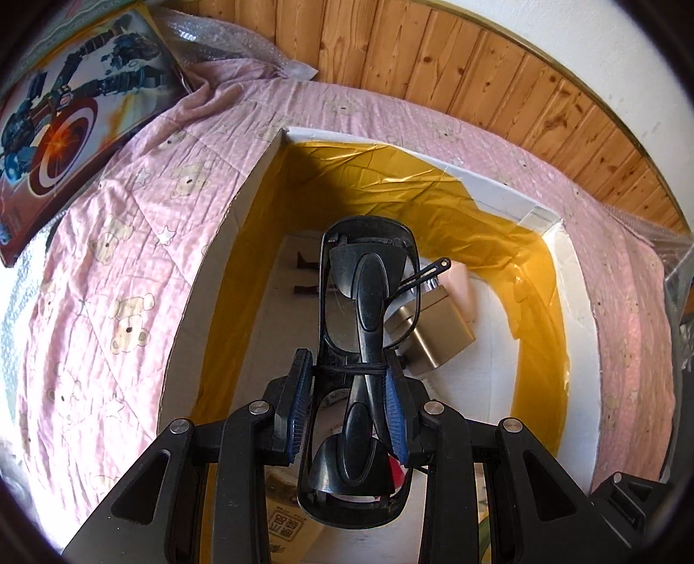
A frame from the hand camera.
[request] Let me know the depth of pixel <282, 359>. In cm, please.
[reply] About 20 cm
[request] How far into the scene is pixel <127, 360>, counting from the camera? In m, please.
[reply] About 0.17 m
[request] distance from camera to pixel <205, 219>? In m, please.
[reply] About 0.24 m
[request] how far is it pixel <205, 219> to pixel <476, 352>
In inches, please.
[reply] About 11 in
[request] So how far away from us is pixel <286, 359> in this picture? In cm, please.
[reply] About 20 cm
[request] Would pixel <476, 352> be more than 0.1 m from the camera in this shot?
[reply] Yes
